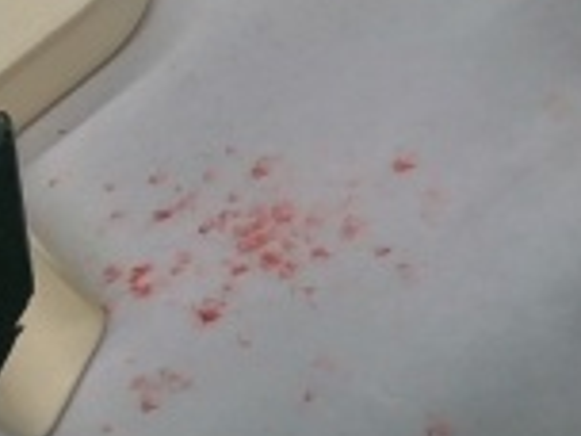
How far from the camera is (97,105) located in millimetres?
219

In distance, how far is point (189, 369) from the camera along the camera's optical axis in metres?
0.16

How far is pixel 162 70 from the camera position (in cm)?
21.8

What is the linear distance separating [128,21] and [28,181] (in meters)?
0.05

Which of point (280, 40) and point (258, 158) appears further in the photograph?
point (280, 40)

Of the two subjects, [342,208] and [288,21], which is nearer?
[342,208]

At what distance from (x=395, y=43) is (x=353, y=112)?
0.02 metres

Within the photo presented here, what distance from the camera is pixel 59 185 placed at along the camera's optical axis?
206 mm

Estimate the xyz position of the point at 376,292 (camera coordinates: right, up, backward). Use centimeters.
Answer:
(1.6, -1.4, -16.0)

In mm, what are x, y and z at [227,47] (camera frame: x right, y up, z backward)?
(-16, 44, -216)

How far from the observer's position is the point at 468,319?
5.94 inches

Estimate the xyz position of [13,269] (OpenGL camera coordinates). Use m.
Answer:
(-0.034, -0.006, -0.103)

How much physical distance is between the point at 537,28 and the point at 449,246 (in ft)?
0.19

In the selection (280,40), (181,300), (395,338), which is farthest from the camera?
(280,40)

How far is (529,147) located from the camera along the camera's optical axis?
0.551ft

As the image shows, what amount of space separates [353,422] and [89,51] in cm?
12.7

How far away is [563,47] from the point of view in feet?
0.59

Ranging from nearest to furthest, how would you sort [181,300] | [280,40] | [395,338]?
[395,338] < [181,300] < [280,40]

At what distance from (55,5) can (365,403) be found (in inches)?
6.46

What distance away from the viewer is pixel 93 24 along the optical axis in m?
0.22

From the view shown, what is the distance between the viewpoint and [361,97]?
0.19m

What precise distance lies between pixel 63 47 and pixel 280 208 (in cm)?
7.9

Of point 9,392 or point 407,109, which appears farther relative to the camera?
point 407,109
